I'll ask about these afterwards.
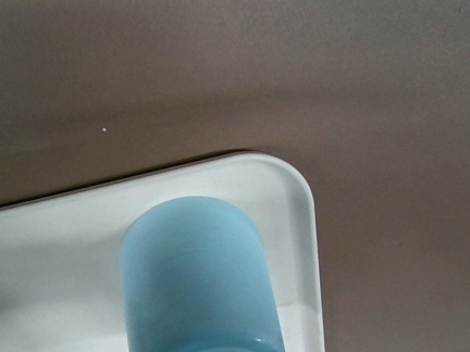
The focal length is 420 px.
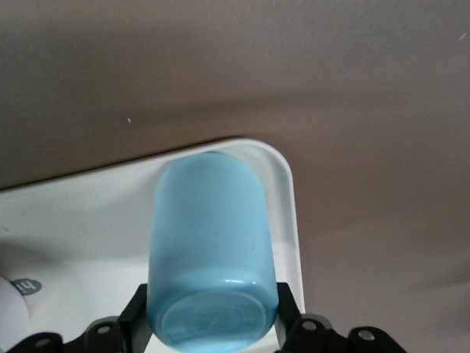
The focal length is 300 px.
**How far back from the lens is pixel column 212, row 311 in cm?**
Somewhere near 12.3 cm.

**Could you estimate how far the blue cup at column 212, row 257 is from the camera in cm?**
Looks like 12.3 cm.

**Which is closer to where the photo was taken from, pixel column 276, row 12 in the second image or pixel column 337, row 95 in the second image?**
Pixel column 276, row 12 in the second image is the nearer one.

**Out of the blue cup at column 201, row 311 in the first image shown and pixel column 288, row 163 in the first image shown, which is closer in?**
Going with the blue cup at column 201, row 311 in the first image shown.

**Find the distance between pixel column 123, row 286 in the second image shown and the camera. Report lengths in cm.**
22.5 cm from the camera.

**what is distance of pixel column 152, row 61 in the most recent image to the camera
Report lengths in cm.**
Estimated at 16.2 cm.

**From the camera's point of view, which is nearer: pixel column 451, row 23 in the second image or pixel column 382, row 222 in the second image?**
That would be pixel column 451, row 23 in the second image.

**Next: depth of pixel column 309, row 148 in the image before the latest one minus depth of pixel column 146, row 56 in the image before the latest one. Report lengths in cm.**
Roughly 3.2 cm farther from the camera.

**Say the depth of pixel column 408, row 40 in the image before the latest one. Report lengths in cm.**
Roughly 20.1 cm from the viewpoint.

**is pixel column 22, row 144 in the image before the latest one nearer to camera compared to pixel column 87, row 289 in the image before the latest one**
Yes

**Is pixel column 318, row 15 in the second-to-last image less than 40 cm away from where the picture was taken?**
Yes

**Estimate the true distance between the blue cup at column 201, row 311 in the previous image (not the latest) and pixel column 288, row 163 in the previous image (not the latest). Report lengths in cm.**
9.6 cm or so.

